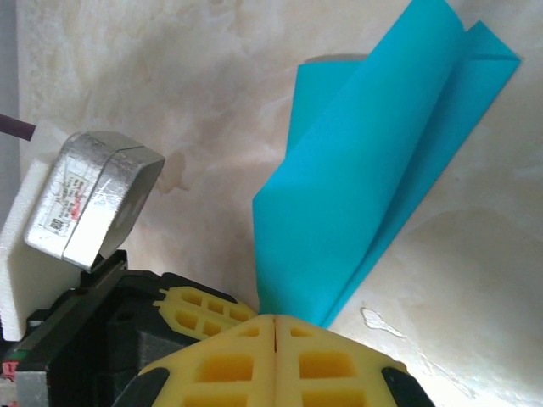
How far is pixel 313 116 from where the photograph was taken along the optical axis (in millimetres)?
142

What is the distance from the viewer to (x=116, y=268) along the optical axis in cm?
17.3

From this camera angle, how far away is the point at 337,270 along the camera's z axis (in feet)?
0.43

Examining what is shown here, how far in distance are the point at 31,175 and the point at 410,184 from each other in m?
0.12

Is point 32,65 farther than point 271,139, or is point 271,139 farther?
point 32,65

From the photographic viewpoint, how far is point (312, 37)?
14.3 centimetres

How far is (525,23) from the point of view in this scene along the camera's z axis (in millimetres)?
93

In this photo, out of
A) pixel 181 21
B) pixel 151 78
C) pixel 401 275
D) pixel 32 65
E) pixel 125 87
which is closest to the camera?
pixel 401 275

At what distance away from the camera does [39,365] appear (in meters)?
0.09

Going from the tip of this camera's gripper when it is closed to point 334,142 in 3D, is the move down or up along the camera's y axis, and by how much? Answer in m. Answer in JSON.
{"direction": "up", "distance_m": 0.058}

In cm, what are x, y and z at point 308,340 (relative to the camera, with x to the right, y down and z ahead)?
(0.8, 3.0, 7.5)

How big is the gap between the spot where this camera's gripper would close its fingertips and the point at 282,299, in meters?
0.06

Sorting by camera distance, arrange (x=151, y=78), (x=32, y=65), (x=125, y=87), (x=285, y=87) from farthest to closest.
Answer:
(x=32, y=65) → (x=125, y=87) → (x=151, y=78) → (x=285, y=87)

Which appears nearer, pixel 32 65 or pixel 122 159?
pixel 122 159

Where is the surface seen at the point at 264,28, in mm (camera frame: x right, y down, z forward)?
(-4, -88, 163)

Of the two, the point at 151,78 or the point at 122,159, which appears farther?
the point at 151,78

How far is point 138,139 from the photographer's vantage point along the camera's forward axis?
25.9 cm

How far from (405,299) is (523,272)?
37 mm

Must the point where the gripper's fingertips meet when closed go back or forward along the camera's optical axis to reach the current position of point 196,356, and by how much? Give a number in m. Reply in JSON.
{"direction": "back", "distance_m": 0.024}

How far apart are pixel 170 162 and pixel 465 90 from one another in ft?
0.58

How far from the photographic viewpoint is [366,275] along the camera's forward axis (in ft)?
0.42

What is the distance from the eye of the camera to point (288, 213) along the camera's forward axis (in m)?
0.13

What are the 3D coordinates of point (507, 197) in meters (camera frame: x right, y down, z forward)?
(0.069, -0.003, 0.097)

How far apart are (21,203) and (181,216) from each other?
11.5 cm

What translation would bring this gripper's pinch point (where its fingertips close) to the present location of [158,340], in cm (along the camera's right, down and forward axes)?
(-4.1, 1.2, 2.5)

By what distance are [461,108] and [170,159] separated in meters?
0.18

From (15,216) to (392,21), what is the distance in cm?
14.5
